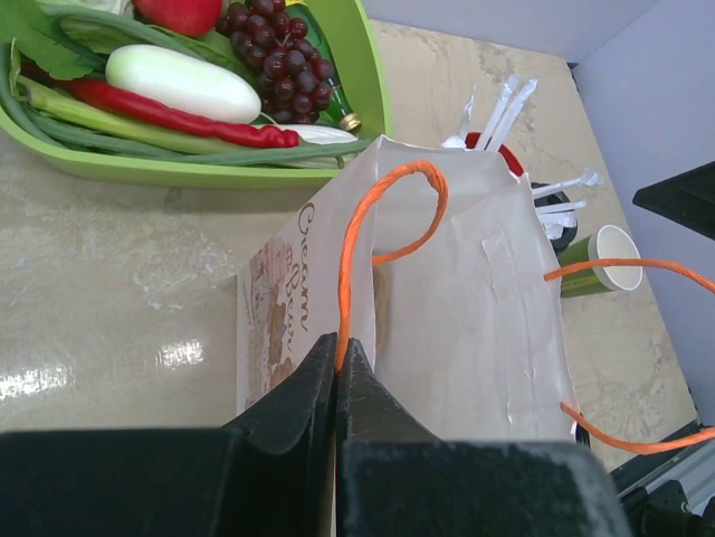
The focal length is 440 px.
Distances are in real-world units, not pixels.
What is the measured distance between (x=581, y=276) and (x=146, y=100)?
1.744 feet

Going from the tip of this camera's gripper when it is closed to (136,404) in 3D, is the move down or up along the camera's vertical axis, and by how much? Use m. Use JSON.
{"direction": "down", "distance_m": 0.087}

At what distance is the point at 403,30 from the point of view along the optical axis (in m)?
0.655

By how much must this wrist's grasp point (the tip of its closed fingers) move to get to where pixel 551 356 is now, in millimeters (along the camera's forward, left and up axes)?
(120, -123, -28)

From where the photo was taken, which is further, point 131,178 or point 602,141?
point 602,141

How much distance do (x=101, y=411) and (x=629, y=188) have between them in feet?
2.989

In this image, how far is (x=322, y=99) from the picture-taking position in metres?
0.434

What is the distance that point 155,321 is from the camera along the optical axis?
390 millimetres

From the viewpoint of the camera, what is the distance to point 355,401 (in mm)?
88

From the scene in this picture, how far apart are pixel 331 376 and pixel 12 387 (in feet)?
1.153

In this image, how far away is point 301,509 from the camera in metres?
0.059

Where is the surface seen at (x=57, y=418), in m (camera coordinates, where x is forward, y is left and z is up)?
(0.338, 0.241, -0.115)

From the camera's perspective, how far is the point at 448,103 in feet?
2.150

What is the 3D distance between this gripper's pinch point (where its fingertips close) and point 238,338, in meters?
0.286

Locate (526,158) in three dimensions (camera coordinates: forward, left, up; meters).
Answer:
(0.707, -0.264, 0.185)

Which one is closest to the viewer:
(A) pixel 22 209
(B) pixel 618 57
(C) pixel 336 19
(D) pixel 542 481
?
(D) pixel 542 481

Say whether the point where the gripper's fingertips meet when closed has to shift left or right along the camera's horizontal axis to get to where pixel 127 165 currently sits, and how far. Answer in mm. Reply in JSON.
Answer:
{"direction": "left", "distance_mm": 177}

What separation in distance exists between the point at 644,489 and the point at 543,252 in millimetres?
545

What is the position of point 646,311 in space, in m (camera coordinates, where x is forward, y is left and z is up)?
(0.747, -0.488, -0.068)

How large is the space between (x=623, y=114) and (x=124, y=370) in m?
0.921

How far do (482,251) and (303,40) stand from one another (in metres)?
0.284

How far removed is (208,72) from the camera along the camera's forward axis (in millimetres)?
392

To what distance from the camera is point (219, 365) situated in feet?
1.327

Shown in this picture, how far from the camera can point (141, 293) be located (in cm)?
39.1

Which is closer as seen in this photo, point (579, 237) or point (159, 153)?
point (159, 153)

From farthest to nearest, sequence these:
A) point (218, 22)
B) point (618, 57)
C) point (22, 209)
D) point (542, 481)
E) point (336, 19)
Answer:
point (618, 57)
point (336, 19)
point (218, 22)
point (22, 209)
point (542, 481)
